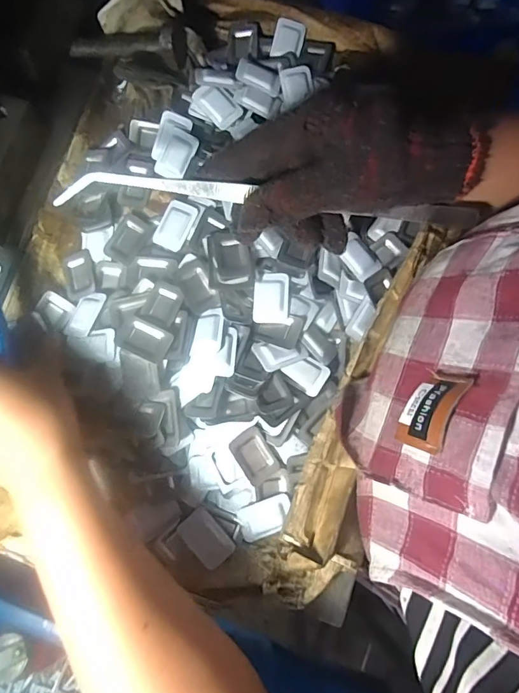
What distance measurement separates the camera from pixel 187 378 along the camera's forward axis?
1.063 ft

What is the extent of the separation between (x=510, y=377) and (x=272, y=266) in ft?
0.629

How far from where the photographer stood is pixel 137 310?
13.29 inches

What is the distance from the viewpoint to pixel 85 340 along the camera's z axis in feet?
1.070

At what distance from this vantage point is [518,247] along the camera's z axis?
0.841ft

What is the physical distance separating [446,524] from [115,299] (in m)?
0.263

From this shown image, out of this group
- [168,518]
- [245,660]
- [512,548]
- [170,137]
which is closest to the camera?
[512,548]

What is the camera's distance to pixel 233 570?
32.1 centimetres

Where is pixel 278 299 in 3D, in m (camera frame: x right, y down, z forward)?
(0.011, -0.037, 0.343)

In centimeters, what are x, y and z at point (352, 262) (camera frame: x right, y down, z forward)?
(7.0, -6.9, 36.7)

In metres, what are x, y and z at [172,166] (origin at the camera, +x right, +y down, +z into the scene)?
(-0.077, -0.152, 0.365)

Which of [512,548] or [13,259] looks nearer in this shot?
[512,548]

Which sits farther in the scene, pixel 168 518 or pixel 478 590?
pixel 168 518

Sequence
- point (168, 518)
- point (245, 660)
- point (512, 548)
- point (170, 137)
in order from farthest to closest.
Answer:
point (170, 137)
point (168, 518)
point (245, 660)
point (512, 548)

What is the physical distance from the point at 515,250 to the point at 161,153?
0.266 meters

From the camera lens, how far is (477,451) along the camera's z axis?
0.219 m

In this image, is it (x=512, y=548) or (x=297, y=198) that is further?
(x=297, y=198)

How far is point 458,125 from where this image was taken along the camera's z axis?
0.284 meters

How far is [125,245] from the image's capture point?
353 mm

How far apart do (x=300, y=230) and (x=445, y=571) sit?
0.210 metres

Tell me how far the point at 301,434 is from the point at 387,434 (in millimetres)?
80

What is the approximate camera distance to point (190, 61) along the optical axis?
1.211 ft

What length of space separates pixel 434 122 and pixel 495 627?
0.263 m
